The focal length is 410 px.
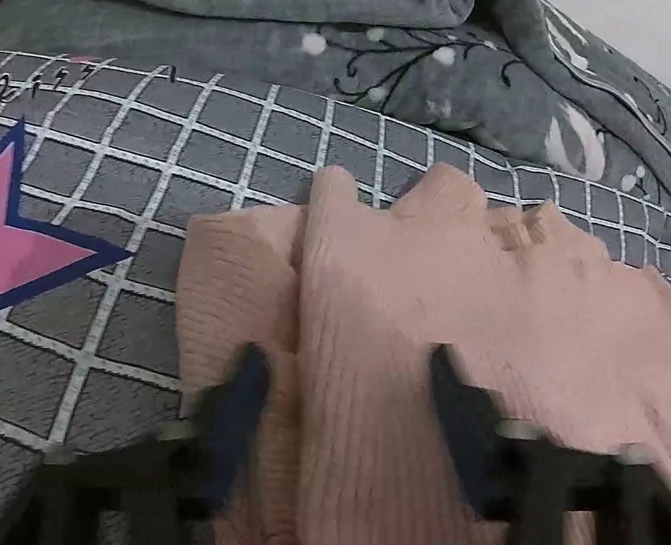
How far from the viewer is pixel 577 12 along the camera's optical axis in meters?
0.528

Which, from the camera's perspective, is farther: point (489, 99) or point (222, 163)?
point (489, 99)

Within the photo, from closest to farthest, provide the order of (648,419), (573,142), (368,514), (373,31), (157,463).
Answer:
1. (157,463)
2. (368,514)
3. (648,419)
4. (373,31)
5. (573,142)

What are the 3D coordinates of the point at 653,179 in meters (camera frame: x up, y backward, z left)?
(0.102, -0.352, -0.367)

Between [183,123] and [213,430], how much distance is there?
0.644 feet

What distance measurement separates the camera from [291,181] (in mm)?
230

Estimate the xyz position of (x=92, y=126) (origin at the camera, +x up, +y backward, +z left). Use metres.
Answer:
(0.082, -0.193, 0.142)

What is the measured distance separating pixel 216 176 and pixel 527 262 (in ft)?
0.616

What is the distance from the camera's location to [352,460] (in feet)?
0.343

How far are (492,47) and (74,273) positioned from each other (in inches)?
14.35

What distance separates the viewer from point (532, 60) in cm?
31.5

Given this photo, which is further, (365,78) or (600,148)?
(600,148)

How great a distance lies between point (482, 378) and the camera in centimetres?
14.5

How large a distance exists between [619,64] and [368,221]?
0.495 metres

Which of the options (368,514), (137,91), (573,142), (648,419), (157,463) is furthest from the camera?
(573,142)

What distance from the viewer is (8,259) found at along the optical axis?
0.136 meters

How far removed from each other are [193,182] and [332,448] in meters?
0.155

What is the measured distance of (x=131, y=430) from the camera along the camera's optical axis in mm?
115

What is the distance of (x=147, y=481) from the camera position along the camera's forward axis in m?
0.063

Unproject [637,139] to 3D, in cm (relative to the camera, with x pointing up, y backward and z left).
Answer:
(14.1, -33.5, -33.0)

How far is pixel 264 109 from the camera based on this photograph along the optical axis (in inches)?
9.73

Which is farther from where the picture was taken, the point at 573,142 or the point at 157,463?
the point at 573,142

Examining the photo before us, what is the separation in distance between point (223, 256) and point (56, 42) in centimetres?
26.2
